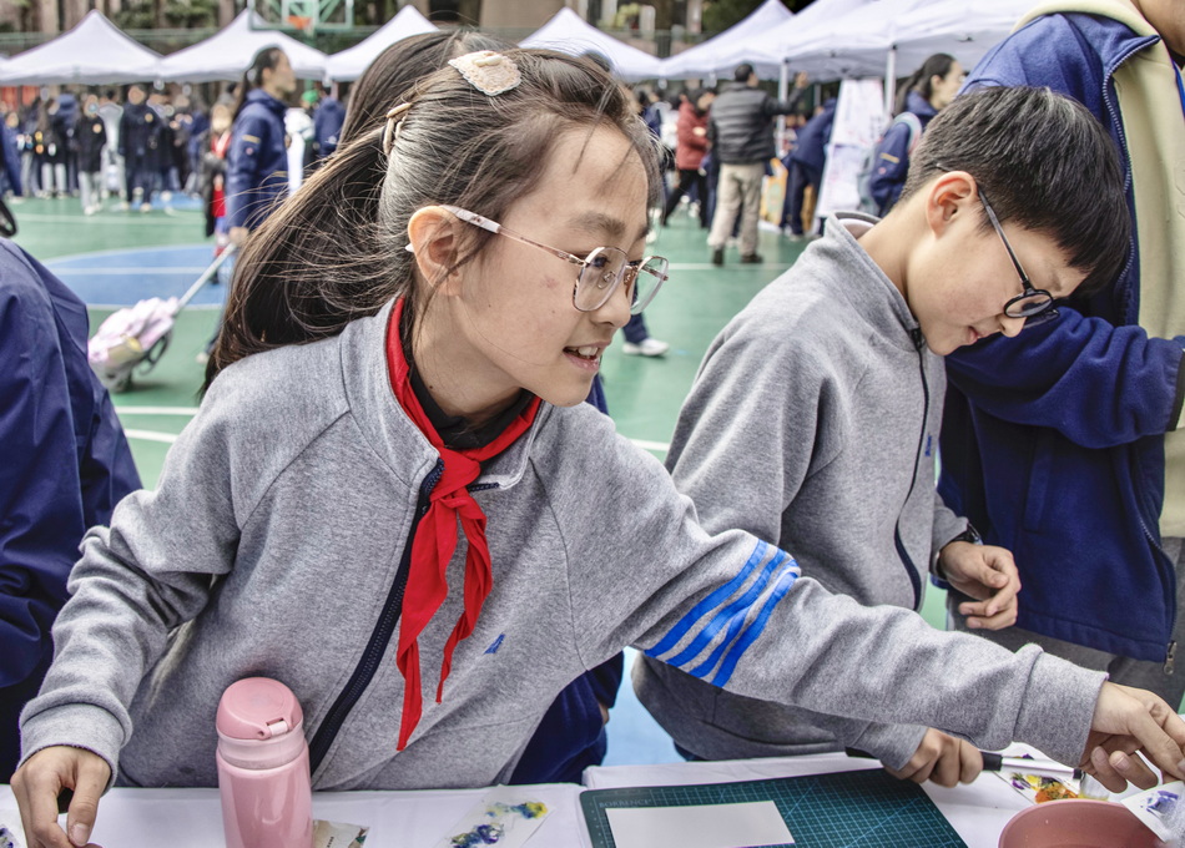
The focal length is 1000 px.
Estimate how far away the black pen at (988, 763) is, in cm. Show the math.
Opposite edges: (850, 750), (1082, 774)
True size across the view ≈ 28.8 cm
Size in pixels = √((1082 - 850)² + (774 - 750)²) = 233 px
Distance from the camera = focal length × true size / size in pixels = 1000 × 28.8 / 233 = 123.6 cm
